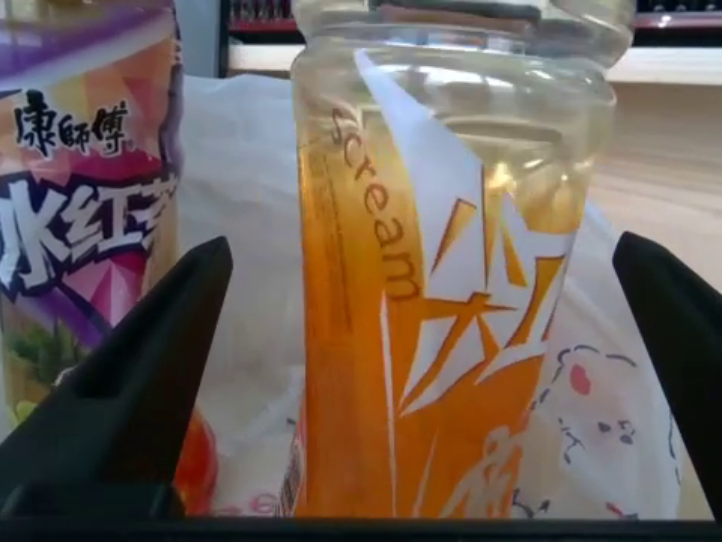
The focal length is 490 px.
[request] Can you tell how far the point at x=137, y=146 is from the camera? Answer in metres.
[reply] 0.128 m
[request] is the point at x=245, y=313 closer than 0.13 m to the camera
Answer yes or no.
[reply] no
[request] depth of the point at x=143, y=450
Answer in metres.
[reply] 0.078 m
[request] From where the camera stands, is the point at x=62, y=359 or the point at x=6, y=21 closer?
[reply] the point at x=6, y=21
